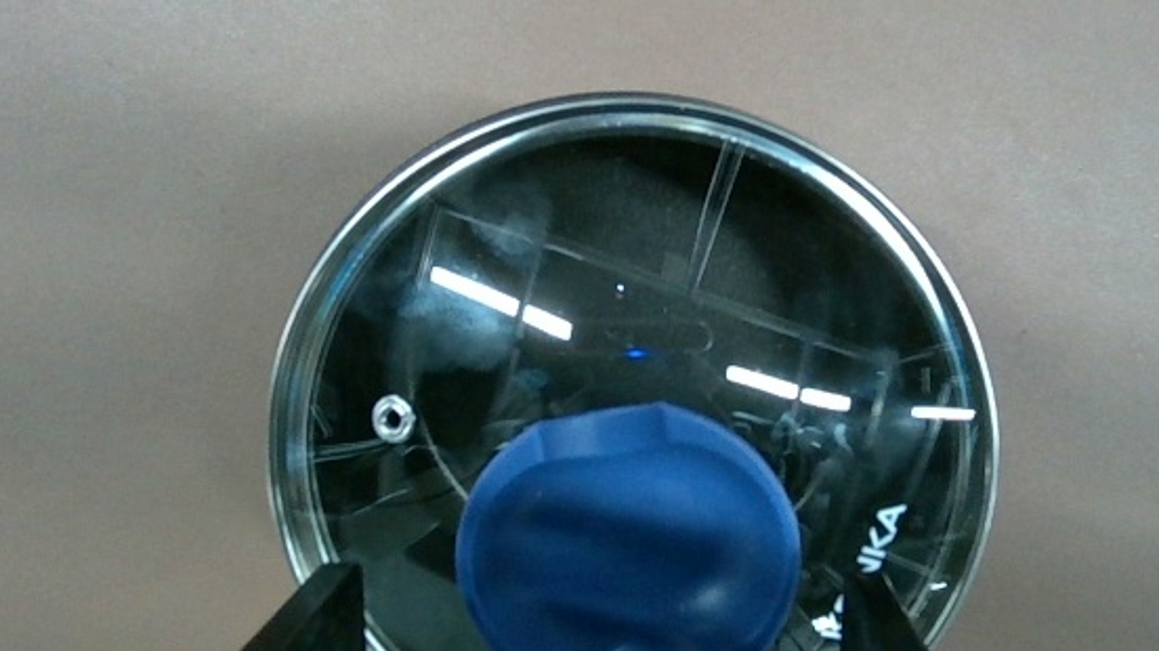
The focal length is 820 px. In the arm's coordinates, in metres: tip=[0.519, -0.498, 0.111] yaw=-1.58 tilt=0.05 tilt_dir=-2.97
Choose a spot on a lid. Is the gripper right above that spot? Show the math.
Lid: at (641, 284)
Going straight down, the gripper lands at: (604, 617)
Offset right in the image ≈ 0.008 m
Offset up in the image ≈ 0.061 m
Image right, in the arm's axes = (cos(yaw), sin(yaw)) = (cos(-1.58), sin(-1.58)) = (-0.009, -1.000)
Image up, in the arm's axes = (-sin(yaw), cos(yaw)) = (1.000, -0.009)
Move = offset right · image right + offset up · image up = 0.008 · (-0.009, -1.000) + 0.061 · (1.000, -0.009) = (0.061, -0.009) m
Target = tip + move = (0.519, -0.498) + (0.061, -0.009) = (0.580, -0.507) m
Distance to move = √(0.061² + (-0.009)²) = 0.062 m
Lined up (within 0.02 m)? 0.062 ≥ 0.02, so no
